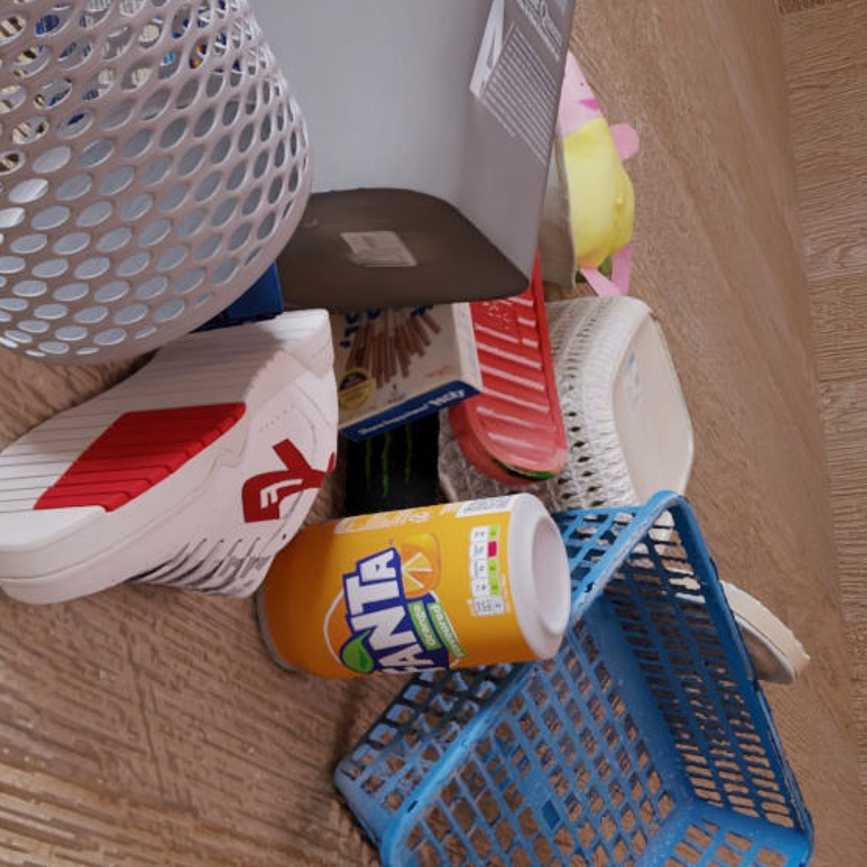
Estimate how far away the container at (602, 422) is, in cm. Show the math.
Endpoints: (549, 302), (684, 572)
Physical span ≈ 20.3 cm
Span in the image = √((684 - 549)² + (572 - 302)²) = 302 px
Focal length ≈ 1430 px
Distance = focal length · physical span / span in the image = 1430 · 20.3 / 302 = 96.1 cm
